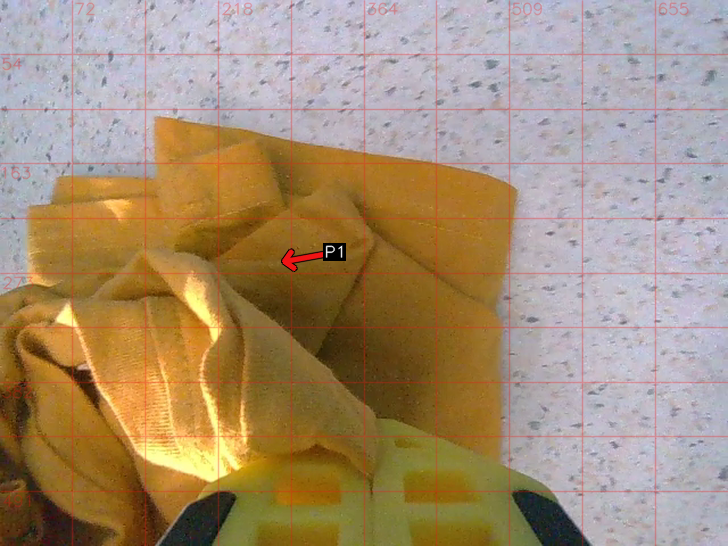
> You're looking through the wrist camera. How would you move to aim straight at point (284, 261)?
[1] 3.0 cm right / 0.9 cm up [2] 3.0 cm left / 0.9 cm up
[2] 3.0 cm left / 0.9 cm up
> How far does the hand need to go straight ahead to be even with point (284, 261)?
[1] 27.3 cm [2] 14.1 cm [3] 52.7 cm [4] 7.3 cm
[4] 7.3 cm
